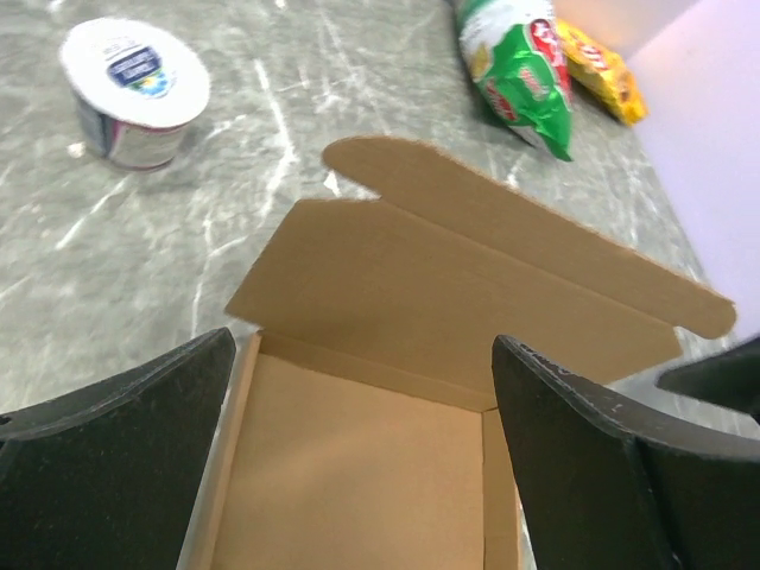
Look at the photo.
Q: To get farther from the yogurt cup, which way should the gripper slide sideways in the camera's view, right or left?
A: Right.
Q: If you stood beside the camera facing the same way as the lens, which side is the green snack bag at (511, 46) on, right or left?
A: Right.
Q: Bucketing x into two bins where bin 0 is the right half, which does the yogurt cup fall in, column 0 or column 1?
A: Column 1.
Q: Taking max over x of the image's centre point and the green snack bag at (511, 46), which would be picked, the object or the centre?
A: The object.
